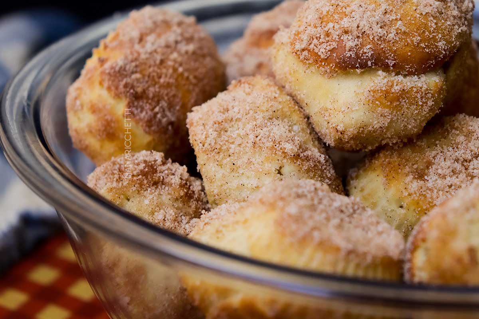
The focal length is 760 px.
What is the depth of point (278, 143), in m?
0.178
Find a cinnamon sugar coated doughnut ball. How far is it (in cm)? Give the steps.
Position in the image: (144, 86)
Edges: (81, 150), (201, 28)
Size in the image = √((201 − 81)² + (150 − 28)²) = 171 px
Actual size ≈ 4.7 cm
Depth = focal length × actual size ÷ size in the image = 760 × 4.7 ÷ 171 = 20.9 cm
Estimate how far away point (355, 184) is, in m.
0.189
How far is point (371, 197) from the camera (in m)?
0.181
